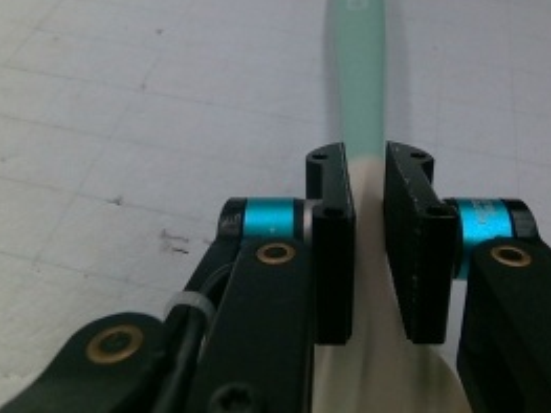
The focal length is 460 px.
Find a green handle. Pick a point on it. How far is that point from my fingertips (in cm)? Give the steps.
Where the fingertips would meet: at (359, 191), depth ~ 11.4 cm
Green handle: at (359, 5), depth ~ 16.3 cm
Forward = object depth - fingertip depth = 16.3 - 11.4 = 4.9 cm
Right of the fingertips ~ 0.4 cm
Down from the fingertips ~ -6.3 cm
Straight-line distance = sqrt(forward**2 + right**2 + down**2) = sqrt(4.9**2 + 0.4**2 + (-6.3)**2) = 8.0 cm
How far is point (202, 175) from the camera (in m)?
0.13
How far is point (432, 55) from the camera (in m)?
0.16
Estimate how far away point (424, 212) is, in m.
0.08
